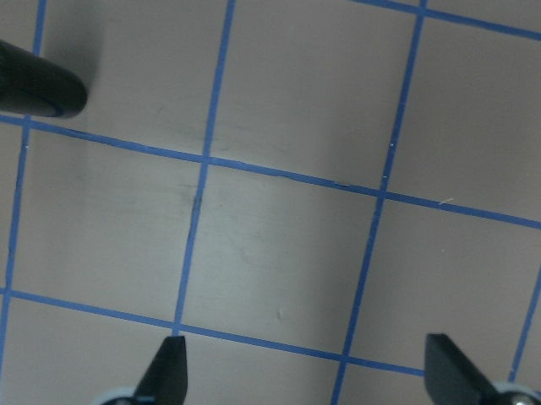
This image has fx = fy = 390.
farther of pixel (319, 387) and pixel (66, 103) = Pixel (319, 387)
pixel (227, 375) depth value = 0.554 m
distance from camera to pixel (113, 170) = 0.523 m
depth reading for pixel (265, 156) = 0.519 m
d(pixel (319, 387), pixel (265, 156)) = 0.336 m
distance from camera to pixel (236, 245) = 0.533 m
pixel (38, 263) depth estimate = 0.538 m
